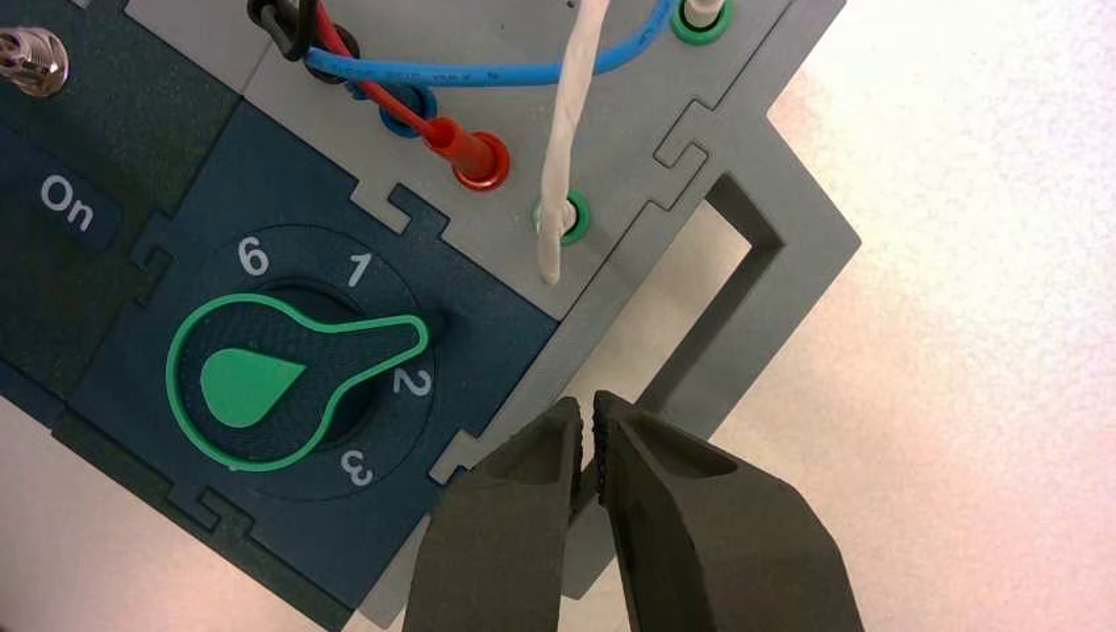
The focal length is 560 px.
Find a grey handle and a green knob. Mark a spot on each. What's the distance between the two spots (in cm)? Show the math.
Grey handle: pixel (778, 252), depth ≈ 13.3 cm
Green knob: pixel (263, 382), depth ≈ 12.5 cm
Gap across the image ≈ 12.3 cm
Depth gap = 13.3 - 12.5 = 0.8 cm
Straight-line distance = √(gap across the image² + depth gap²) = √(12.3² + 0.8²) = 12.3 cm
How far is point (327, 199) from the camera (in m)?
0.141
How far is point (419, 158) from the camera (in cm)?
13.8
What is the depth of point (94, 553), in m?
0.259
